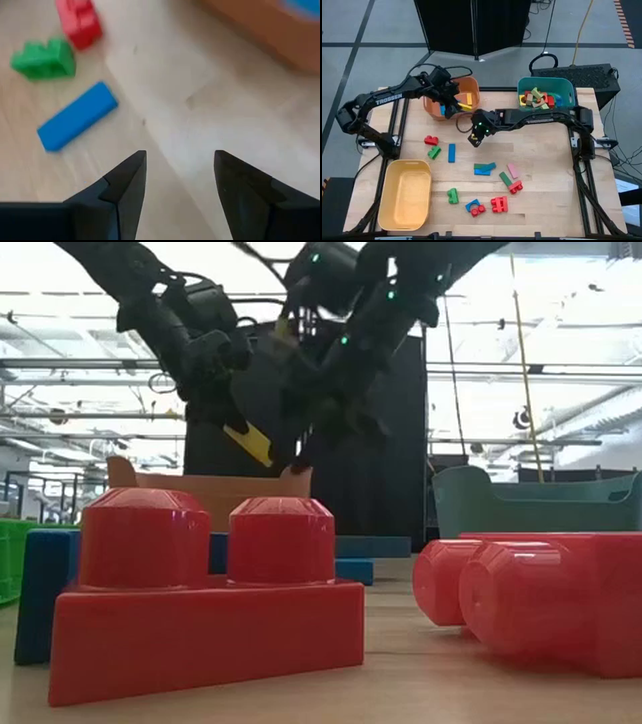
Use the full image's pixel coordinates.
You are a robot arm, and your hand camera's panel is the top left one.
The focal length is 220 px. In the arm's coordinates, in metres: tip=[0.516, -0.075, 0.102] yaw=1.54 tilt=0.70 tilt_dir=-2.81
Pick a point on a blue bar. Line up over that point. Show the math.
Blue bar: at (77, 115)
Going straight down, the gripper lands at: (201, 169)
Offset right in the image ≈ -0.123 m
Offset up in the image ≈ 0.054 m
Image right, in the arm's axes = (cos(yaw), sin(yaw)) = (cos(1.54), sin(1.54)) = (0.031, 1.000)
Image up, in the arm's axes = (-sin(yaw), cos(yaw)) = (-1.000, 0.031)
Move = offset right × image right + offset up × image up = -0.123 × (0.031, 1.000) + 0.054 × (-1.000, 0.031) = (-0.058, -0.121) m
Target = tip + move = (0.516, -0.075) + (-0.058, -0.121) = (0.458, -0.196) m
Length of the move = √((-0.058)² + (-0.121)²) = 0.134 m
Lined up before the move (within 0.02 m)? 0.134 ≥ 0.02, so no
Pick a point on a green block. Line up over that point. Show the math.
Green block: at (46, 57)
Going straight down, the gripper lands at: (201, 169)
Offset right in the image ≈ -0.155 m
Offset up in the image ≈ 0.116 m
Image right, in the arm's axes = (cos(yaw), sin(yaw)) = (cos(1.54), sin(1.54)) = (0.031, 1.000)
Image up, in the arm's axes = (-sin(yaw), cos(yaw)) = (-1.000, 0.031)
Move = offset right × image right + offset up × image up = -0.155 × (0.031, 1.000) + 0.116 × (-1.000, 0.031) = (-0.121, -0.151) m
Target = tip + move = (0.516, -0.075) + (-0.121, -0.151) = (0.395, -0.226) m
Length of the move = √((-0.121)² + (-0.151)²) = 0.193 m
Lined up before the move (within 0.02 m)? 0.193 ≥ 0.02, so no
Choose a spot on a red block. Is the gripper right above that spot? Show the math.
Red block: at (80, 22)
Going straight down, the gripper lands at: (201, 169)
Offset right in the image ≈ -0.120 m
Offset up in the image ≈ 0.157 m
Image right, in the arm's axes = (cos(yaw), sin(yaw)) = (cos(1.54), sin(1.54)) = (0.031, 1.000)
Image up, in the arm's axes = (-sin(yaw), cos(yaw)) = (-1.000, 0.031)
Move = offset right × image right + offset up × image up = -0.120 × (0.031, 1.000) + 0.157 × (-1.000, 0.031) = (-0.161, -0.115) m
Target = tip + move = (0.516, -0.075) + (-0.161, -0.115) = (0.355, -0.190) m
Length of the move = √((-0.161)² + (-0.115)²) = 0.198 m
Lined up (within 0.02 m)? 0.198 ≥ 0.02, so no
